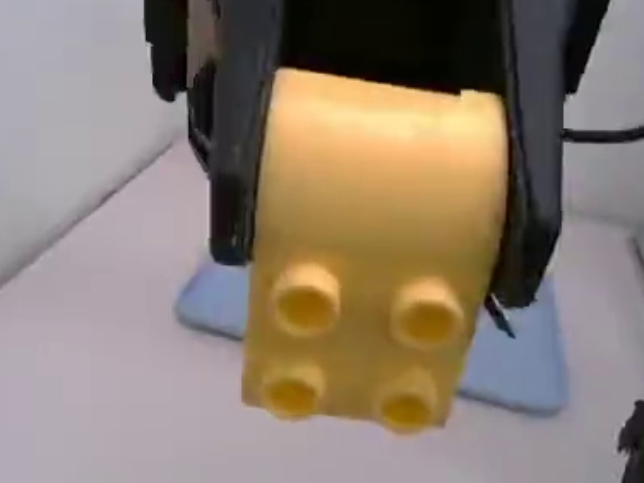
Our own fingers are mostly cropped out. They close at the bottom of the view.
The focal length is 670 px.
[INFO] Euclidean distance to the yellow block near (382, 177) from fingertips (cm): 4
